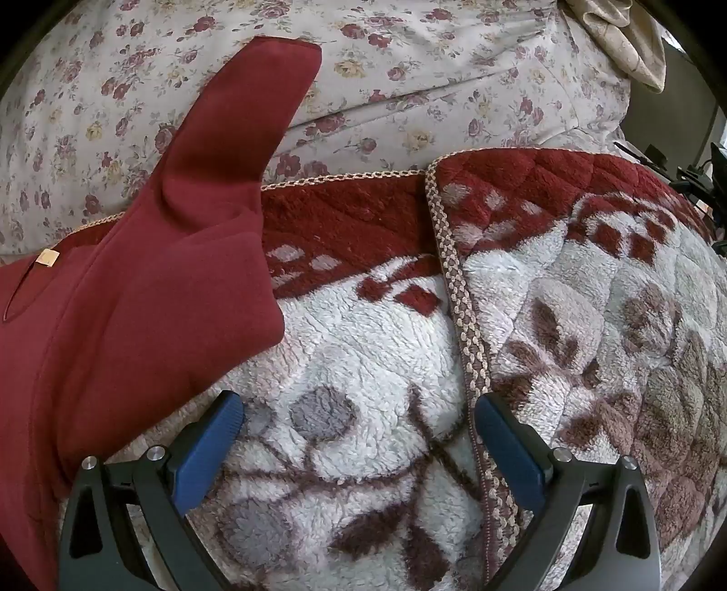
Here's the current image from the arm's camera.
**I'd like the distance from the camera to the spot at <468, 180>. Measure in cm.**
about 18.9 cm

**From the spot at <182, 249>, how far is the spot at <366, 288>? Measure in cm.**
about 10.1 cm

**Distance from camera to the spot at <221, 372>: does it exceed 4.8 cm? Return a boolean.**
true

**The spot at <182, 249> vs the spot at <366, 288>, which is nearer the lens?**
the spot at <182, 249>

